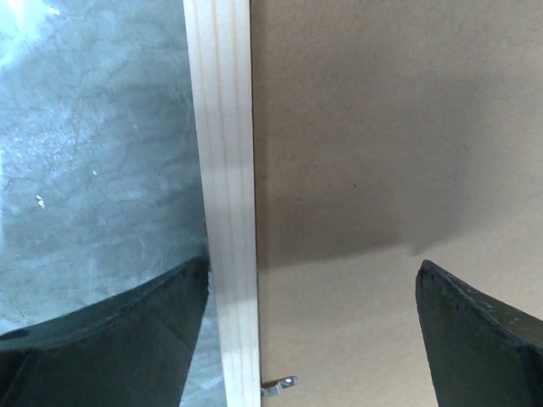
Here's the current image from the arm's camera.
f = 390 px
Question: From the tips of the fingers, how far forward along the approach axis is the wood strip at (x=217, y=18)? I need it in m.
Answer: About 0.025 m.

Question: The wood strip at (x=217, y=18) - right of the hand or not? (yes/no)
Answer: No.

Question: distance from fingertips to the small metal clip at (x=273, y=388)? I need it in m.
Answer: About 0.085 m.

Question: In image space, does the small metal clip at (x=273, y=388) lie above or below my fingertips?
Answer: Below.

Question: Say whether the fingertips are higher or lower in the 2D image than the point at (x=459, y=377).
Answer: Higher.

